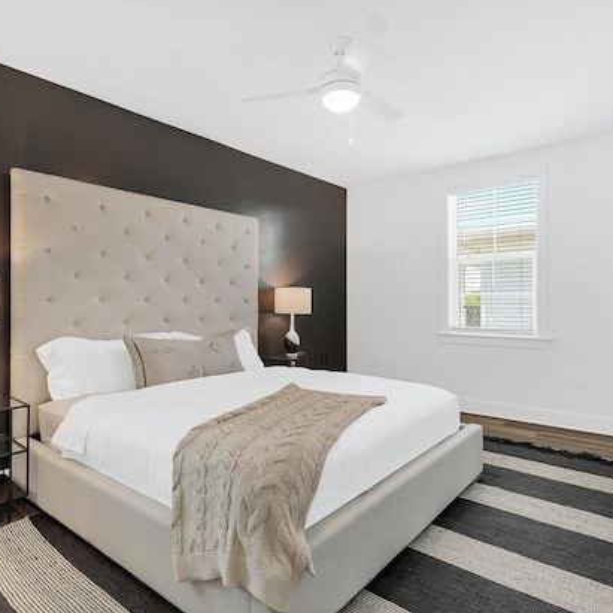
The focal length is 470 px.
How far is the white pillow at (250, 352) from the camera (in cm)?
372.5
